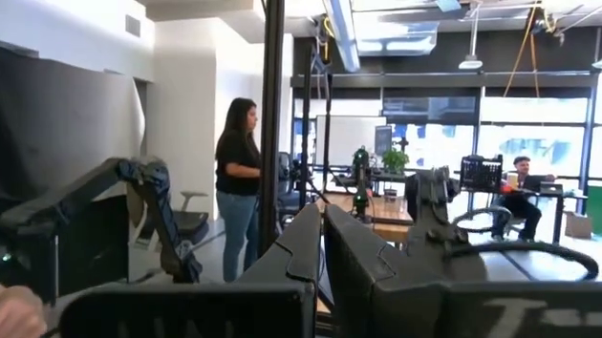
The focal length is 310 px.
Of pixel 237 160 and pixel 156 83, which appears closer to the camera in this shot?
pixel 237 160

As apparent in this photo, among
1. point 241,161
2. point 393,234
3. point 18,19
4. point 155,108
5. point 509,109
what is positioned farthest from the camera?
point 509,109

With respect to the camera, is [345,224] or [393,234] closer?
[345,224]

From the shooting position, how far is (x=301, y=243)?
0.074m

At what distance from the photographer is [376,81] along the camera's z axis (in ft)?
16.590

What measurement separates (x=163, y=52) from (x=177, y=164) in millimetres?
1371

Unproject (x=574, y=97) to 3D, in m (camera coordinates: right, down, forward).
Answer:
(3.930, -1.021, 4.454)

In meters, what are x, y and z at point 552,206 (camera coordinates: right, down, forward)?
(3.393, 0.509, 4.167)

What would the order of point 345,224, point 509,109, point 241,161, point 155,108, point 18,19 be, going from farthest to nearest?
point 509,109
point 155,108
point 18,19
point 241,161
point 345,224

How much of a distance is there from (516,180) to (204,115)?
4075mm

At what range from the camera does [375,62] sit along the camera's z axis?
5056mm

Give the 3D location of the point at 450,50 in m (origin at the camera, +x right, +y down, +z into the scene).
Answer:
(2.309, -1.836, 4.792)

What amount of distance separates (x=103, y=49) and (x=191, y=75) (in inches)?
35.79

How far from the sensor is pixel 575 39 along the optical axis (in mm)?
4371

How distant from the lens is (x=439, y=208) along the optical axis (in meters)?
0.390

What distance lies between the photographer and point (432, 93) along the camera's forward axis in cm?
489.6

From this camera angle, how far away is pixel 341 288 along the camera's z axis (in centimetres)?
8.0

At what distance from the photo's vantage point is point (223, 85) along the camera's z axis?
377.3 centimetres

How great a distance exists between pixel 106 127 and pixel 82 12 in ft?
4.264

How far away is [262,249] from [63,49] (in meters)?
3.216

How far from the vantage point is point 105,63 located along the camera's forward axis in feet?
10.567

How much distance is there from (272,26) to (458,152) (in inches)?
187.15

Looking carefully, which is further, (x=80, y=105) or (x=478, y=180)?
(x=478, y=180)
